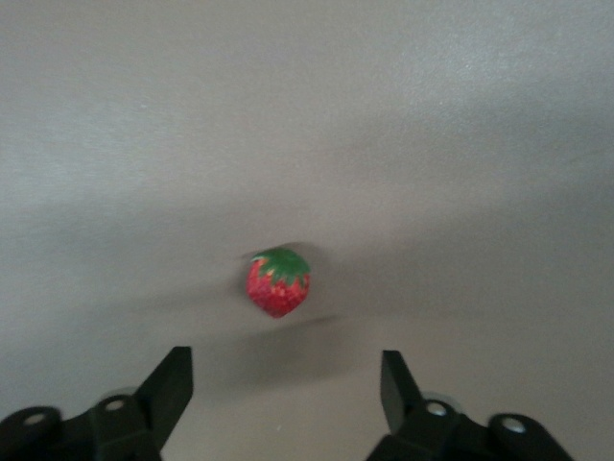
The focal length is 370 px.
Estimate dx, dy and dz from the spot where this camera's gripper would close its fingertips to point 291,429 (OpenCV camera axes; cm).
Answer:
(-0.1, 5.2, 5.3)

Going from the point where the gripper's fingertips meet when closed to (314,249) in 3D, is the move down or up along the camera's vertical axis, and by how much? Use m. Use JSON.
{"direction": "up", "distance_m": 0.055}

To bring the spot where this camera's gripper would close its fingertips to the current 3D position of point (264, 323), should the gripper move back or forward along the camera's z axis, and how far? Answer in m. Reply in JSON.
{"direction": "forward", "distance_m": 0.038}

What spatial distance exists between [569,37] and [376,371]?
189 mm

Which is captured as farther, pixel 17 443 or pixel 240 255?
pixel 240 255

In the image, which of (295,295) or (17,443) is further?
(295,295)

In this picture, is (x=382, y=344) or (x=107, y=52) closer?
(x=107, y=52)

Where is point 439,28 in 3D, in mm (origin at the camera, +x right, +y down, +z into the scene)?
(59, -94, 168)

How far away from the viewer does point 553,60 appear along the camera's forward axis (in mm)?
171

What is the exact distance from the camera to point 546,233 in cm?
19.0

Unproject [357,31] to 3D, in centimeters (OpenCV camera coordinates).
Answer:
(2.2, -9.3, 16.9)

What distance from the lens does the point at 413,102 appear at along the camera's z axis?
17.6cm

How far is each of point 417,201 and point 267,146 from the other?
0.261ft

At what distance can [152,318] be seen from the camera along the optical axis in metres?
0.202

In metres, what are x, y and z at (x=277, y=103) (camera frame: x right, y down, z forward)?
(-0.015, -0.062, 0.176)

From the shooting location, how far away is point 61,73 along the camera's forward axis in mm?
174

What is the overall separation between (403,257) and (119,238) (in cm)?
14.8

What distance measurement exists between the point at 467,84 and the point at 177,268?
0.170 meters

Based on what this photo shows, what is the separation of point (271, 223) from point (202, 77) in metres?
0.076

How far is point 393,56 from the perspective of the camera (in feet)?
0.561

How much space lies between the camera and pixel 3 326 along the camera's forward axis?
0.671 feet

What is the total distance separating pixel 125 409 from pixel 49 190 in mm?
135

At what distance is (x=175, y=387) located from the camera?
0.443ft

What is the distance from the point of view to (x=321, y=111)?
0.177 metres

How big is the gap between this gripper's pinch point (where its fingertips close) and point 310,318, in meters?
0.042
